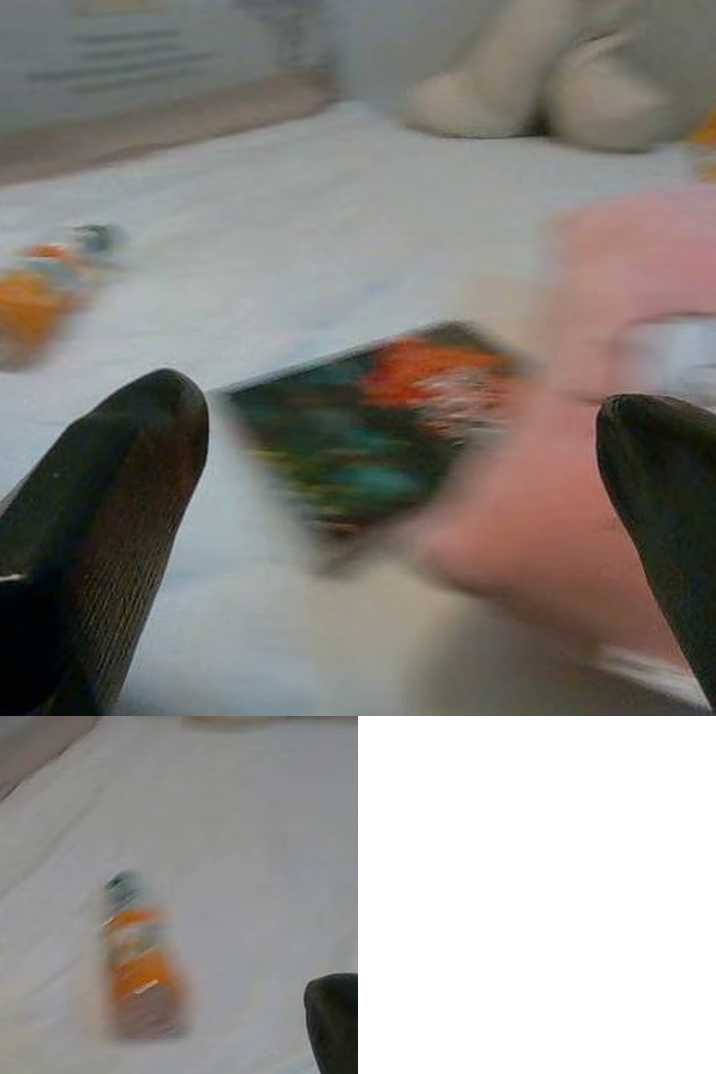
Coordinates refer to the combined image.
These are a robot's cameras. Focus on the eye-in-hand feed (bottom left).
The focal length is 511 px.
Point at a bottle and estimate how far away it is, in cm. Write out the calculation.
Position in the image: (139, 962)
Opposite edges: (104, 958), (168, 952)
Size in the image = sqrt((168 - 104)**2 + (958 - 952)**2) = 64 px
Physical size ~ 4.9 cm
Depth = focal length * physical size / size in the image = 511 * 4.9 / 64 = 39.1 cm
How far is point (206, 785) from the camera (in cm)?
79.6
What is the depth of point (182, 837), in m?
0.638
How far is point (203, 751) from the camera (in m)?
0.896
